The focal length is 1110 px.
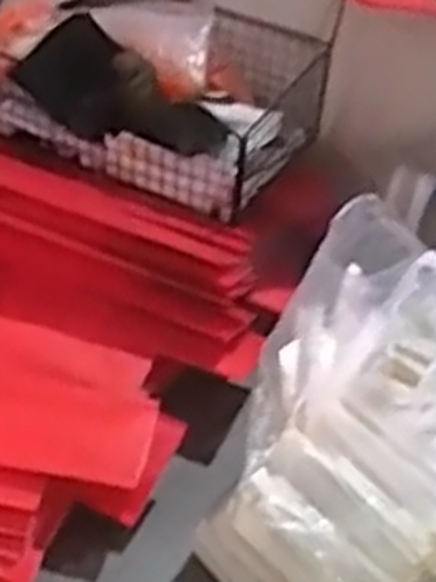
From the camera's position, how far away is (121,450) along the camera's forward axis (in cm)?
65.0

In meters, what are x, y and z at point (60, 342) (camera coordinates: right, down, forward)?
(-0.105, 0.034, 0.731)

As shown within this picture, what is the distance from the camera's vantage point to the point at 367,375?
696 millimetres

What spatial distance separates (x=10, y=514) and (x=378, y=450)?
0.212 meters

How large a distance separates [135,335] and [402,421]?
18.4 cm

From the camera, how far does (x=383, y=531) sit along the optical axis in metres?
0.579

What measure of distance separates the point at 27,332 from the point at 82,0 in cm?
30.2

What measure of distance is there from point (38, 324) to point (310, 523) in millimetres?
258

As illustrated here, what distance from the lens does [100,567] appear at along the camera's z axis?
0.646m

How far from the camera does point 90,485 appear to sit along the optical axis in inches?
25.20

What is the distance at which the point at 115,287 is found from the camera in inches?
29.88

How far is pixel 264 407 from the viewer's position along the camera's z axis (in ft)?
2.051

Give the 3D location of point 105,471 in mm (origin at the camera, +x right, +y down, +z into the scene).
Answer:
(-66, 105, 642)

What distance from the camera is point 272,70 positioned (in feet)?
3.026

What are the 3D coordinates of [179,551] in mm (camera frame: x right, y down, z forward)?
(-23, 157, 666)

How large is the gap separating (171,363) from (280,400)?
0.140 metres

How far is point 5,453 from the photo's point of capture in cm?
65.1
